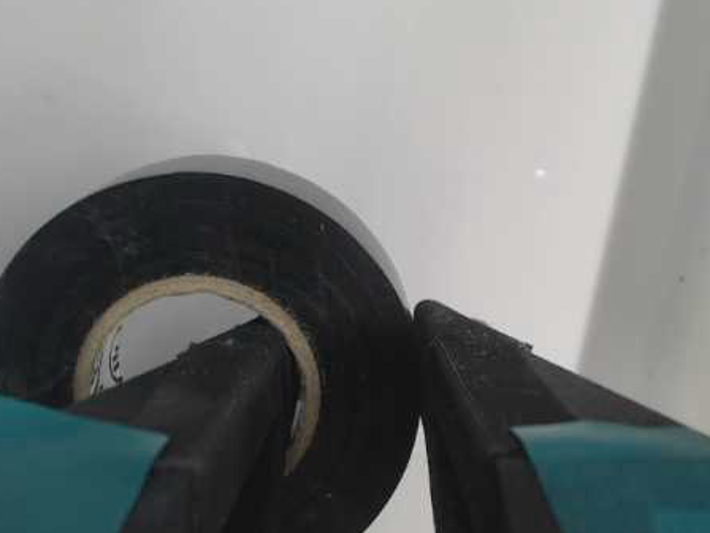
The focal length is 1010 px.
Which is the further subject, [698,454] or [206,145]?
[206,145]

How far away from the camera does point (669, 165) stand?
18.7 cm

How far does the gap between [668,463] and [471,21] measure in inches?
4.34

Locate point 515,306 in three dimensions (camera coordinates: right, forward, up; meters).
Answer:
(0.031, 0.191, -0.008)

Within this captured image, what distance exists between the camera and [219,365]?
13.0cm

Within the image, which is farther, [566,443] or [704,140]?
[704,140]

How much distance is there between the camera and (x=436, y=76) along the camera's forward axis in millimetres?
187

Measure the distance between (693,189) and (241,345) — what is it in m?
0.094

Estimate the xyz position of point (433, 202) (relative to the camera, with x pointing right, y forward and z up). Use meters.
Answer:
(0.015, 0.190, 0.012)

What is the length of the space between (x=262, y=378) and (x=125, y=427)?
0.094 ft

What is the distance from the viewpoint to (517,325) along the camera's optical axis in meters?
0.192

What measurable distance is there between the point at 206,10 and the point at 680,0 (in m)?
0.086

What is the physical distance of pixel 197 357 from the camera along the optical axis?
133 millimetres

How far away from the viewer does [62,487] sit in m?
0.088

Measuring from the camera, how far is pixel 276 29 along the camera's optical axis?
187 millimetres

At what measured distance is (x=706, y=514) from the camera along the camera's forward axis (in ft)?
0.294

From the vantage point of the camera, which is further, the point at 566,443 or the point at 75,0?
the point at 75,0

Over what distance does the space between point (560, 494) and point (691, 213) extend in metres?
0.107

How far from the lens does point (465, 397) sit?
118mm

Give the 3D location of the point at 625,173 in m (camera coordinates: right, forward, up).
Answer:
(0.050, 0.187, 0.017)

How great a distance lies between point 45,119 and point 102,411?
0.321 feet
